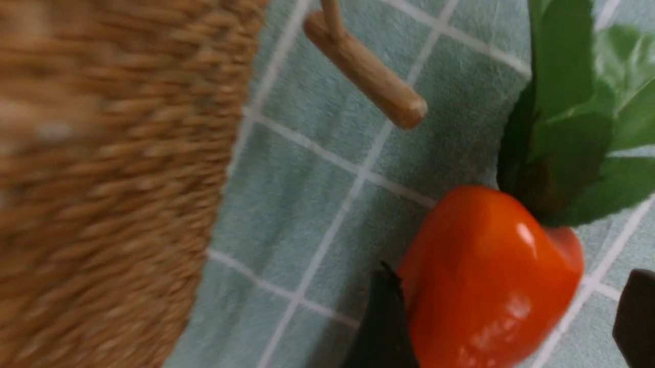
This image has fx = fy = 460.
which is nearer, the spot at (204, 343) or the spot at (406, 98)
The spot at (406, 98)

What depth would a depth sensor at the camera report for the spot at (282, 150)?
5.6 inches

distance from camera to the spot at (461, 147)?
5.3 inches

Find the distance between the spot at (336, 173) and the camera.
5.6 inches

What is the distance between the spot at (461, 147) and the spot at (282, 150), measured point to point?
2.1 inches

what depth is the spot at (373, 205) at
5.6 inches

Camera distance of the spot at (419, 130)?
5.4 inches

